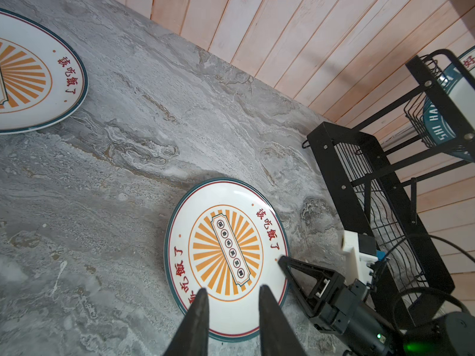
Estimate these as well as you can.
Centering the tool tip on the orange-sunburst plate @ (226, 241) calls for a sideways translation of 0.3 inches left.
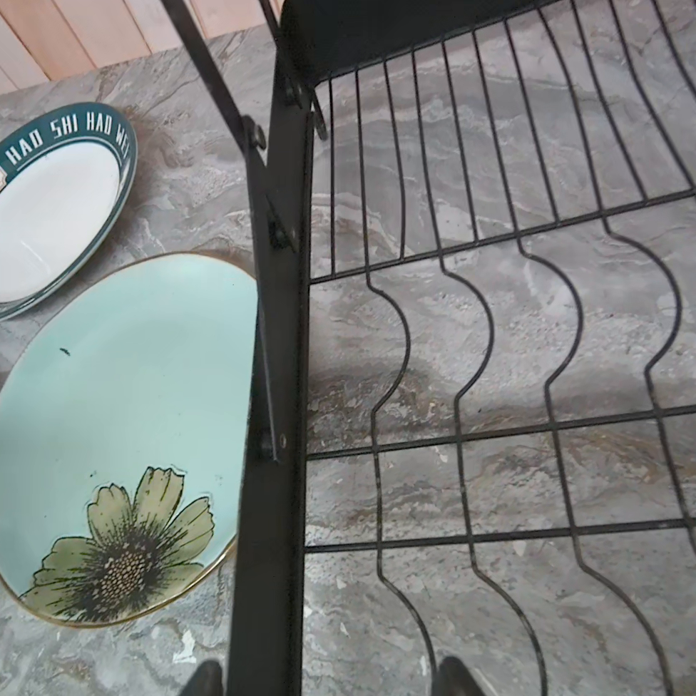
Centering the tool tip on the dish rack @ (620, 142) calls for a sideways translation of 5.8 inches right.
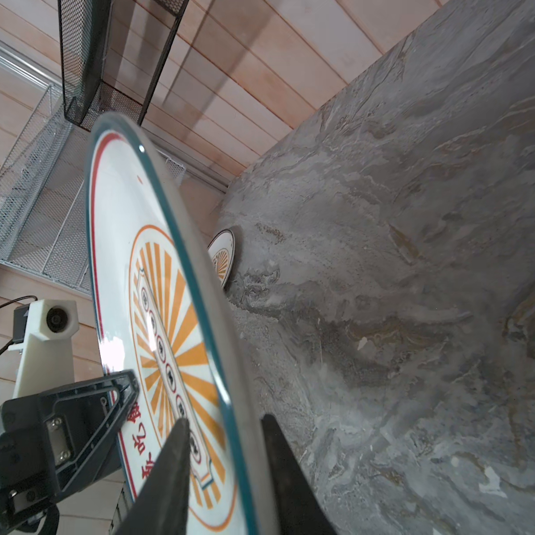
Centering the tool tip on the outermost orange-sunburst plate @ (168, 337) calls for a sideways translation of 1.0 inches left.
